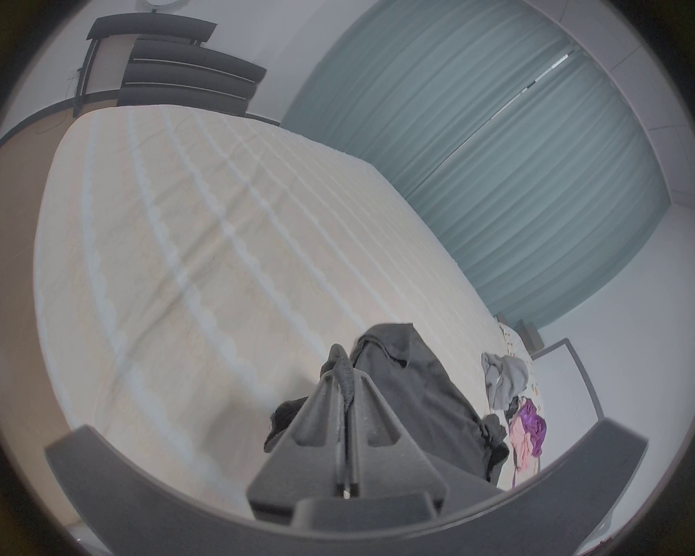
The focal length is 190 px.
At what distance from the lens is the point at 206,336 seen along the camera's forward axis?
0.133 m

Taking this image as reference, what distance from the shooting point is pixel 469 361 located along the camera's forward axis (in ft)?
1.428

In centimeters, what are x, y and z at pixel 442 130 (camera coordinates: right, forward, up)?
(72.3, 110.2, 111.5)

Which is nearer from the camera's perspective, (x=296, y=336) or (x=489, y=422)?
(x=296, y=336)

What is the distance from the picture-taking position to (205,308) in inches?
5.65

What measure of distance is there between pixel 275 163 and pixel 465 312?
31.14 inches

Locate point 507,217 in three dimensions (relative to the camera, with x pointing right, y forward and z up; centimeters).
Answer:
(121.4, 111.2, 45.6)

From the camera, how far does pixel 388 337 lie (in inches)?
10.11

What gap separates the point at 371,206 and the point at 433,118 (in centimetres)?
125.8

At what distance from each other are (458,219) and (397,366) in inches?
57.29

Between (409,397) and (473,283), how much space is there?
5.117ft

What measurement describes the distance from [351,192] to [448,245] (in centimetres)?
120.0

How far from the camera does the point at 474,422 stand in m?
0.279

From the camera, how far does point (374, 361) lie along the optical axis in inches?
8.48

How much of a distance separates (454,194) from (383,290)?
53.37 inches

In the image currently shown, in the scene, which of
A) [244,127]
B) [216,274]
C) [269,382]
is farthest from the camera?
[244,127]

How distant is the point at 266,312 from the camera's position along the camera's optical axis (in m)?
0.183

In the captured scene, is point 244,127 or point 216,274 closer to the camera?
point 216,274

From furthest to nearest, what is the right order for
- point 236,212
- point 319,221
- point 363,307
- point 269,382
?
point 319,221 > point 363,307 > point 236,212 > point 269,382

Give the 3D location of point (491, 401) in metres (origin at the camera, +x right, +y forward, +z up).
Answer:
(0.405, 0.380, -0.348)

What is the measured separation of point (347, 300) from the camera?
0.889 ft

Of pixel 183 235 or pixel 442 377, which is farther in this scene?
pixel 442 377

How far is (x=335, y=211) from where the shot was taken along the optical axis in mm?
401
